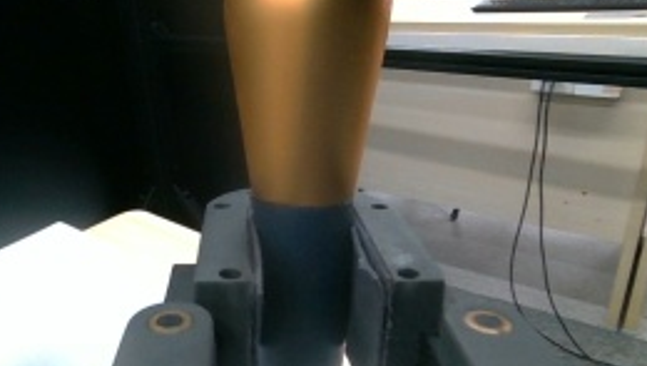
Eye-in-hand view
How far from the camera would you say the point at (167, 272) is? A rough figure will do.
Approximately 49 cm.

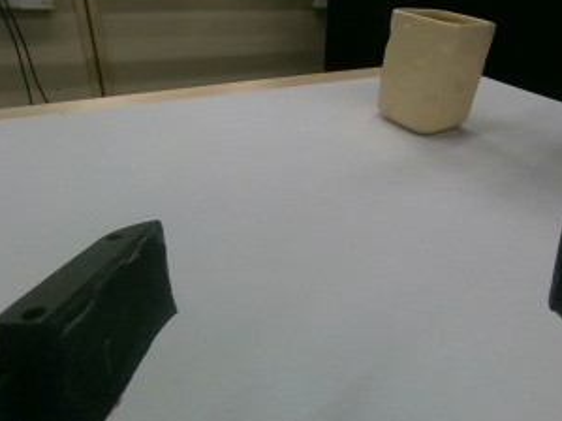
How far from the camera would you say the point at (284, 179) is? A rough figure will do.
Approximately 31 cm.

